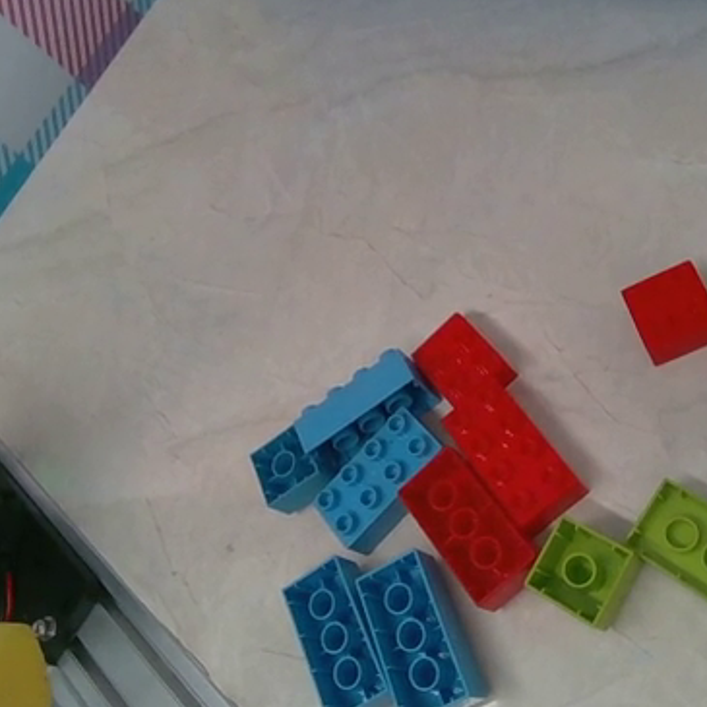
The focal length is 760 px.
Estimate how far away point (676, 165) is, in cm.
36.0
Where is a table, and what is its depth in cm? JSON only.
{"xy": [382, 138], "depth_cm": 45.9}
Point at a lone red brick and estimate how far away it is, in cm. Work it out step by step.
Pixel: (671, 312)
Endpoints: (656, 273), (691, 350)
Apparent size = √((691 - 656)² + (350 - 273)²) = 85 px
Actual size ≈ 3.6 cm
Depth = focal length × actual size / apparent size = 760 × 3.6 / 85 = 32.2 cm
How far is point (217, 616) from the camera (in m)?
0.382
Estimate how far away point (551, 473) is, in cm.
31.2
